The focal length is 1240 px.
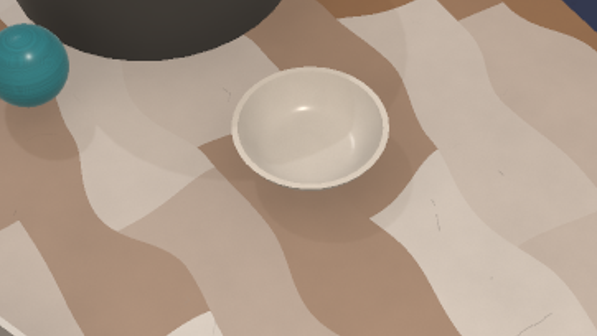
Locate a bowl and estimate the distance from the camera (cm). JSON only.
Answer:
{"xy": [310, 129], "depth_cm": 63.5}

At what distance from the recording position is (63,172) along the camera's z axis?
625 millimetres

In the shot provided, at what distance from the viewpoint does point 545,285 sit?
0.58m

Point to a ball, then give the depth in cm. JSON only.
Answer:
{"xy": [25, 65], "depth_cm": 61.9}

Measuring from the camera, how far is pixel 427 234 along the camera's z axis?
0.60 m

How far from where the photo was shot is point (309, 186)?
23.32 inches
